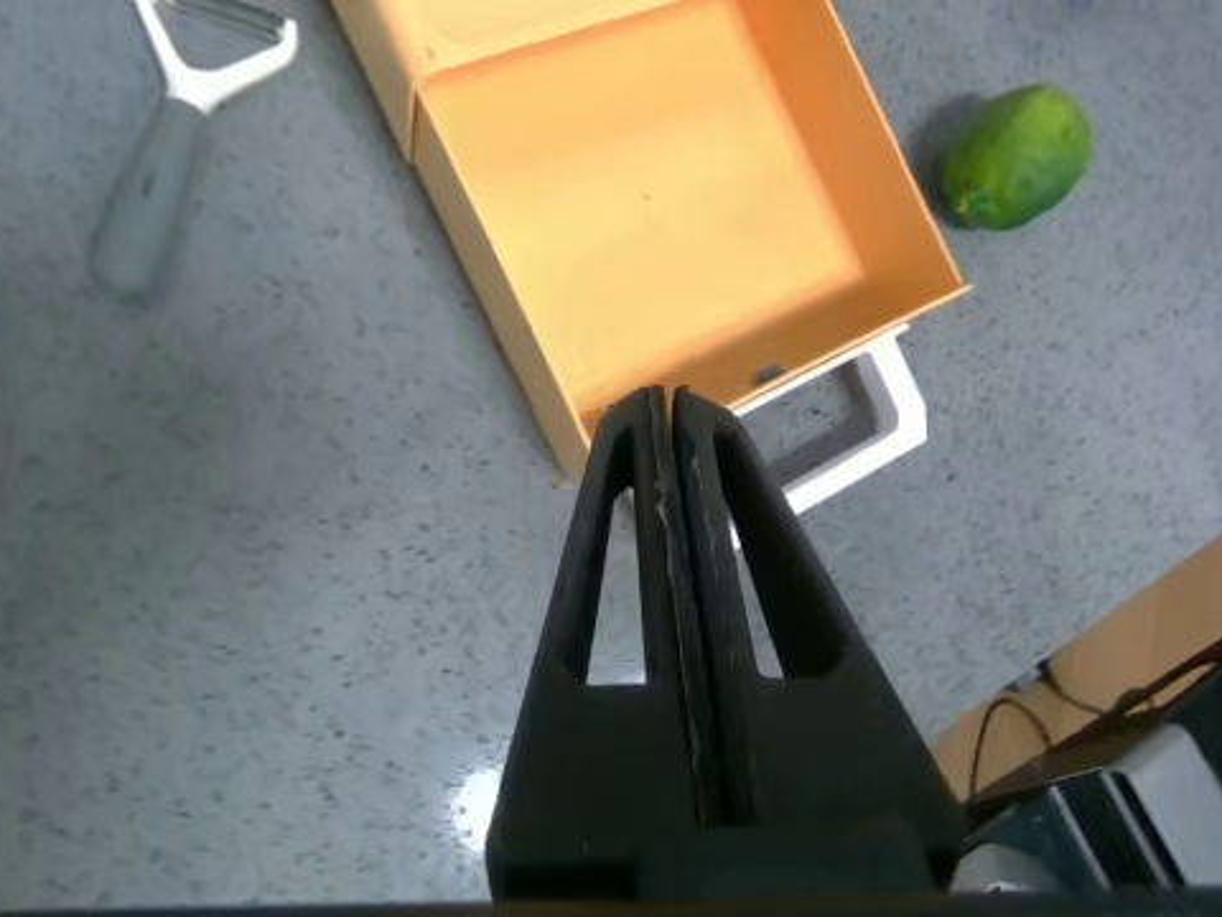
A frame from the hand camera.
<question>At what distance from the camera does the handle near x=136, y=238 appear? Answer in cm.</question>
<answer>32.6 centimeters.</answer>
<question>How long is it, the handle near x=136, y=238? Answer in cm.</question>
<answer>8.5 centimeters.</answer>
